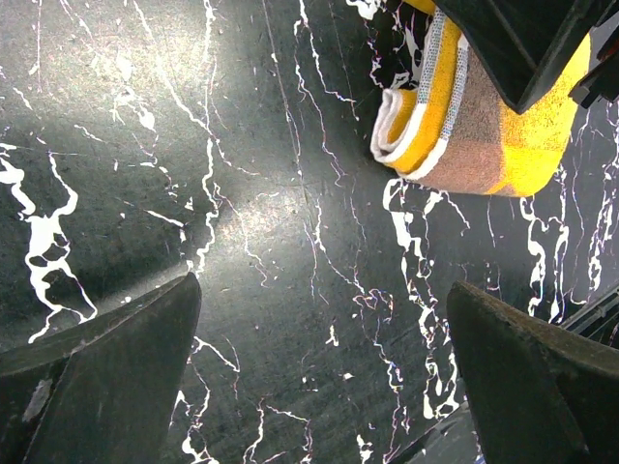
- depth at pixel (256,318) (m): 0.232
- how much farther pixel (401,420) is than pixel (44,244) (m): 0.141
- camera depth of pixel (228,44) (m): 0.195
- pixel (145,288) depth value (m): 0.198
- pixel (550,309) range from camera (m): 0.399
- pixel (99,377) depth value (m): 0.088
- range pixel (401,420) to pixel (256,318) (m): 0.162
